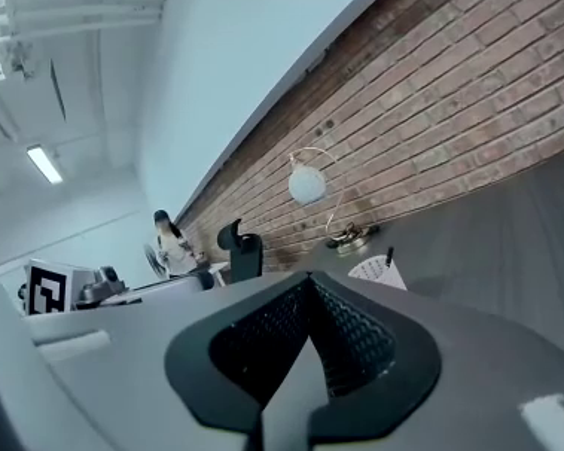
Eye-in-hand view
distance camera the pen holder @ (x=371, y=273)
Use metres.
0.403 metres
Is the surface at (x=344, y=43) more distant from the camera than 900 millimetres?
no
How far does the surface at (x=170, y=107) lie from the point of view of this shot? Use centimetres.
155.8 centimetres
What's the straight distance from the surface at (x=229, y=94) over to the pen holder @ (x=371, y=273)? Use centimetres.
98.9 centimetres
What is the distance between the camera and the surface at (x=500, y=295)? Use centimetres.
23.6 centimetres
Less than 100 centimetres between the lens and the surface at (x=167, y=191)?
no
